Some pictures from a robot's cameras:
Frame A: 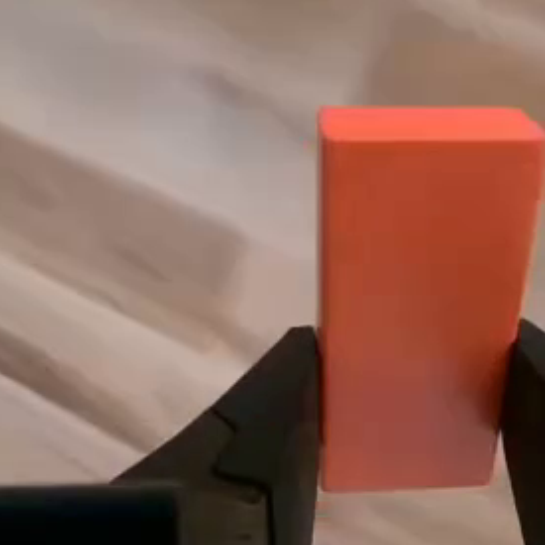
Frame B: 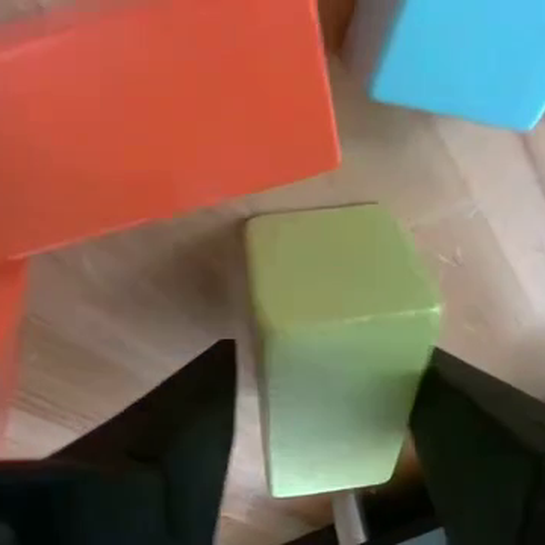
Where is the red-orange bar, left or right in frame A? right
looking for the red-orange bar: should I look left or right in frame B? left
